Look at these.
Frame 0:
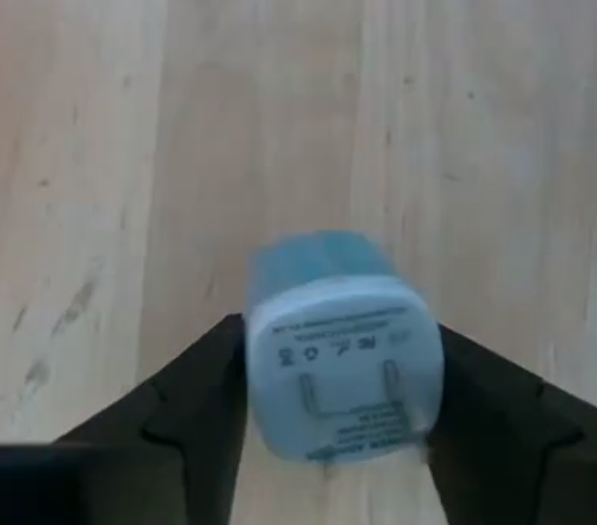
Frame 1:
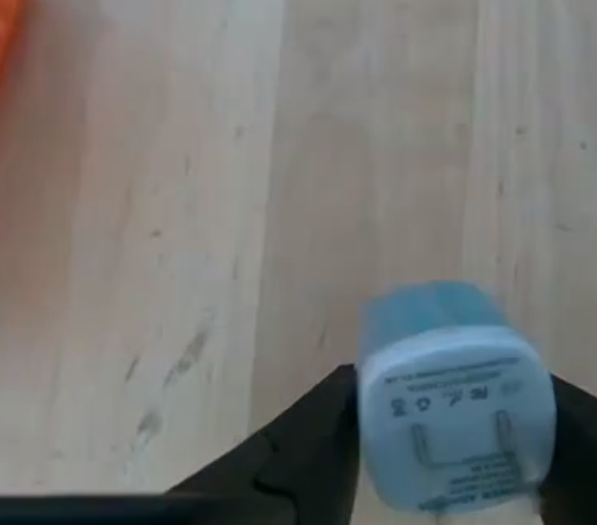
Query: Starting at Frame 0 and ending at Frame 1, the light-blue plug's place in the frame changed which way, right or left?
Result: right
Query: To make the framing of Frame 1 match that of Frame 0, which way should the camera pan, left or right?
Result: right
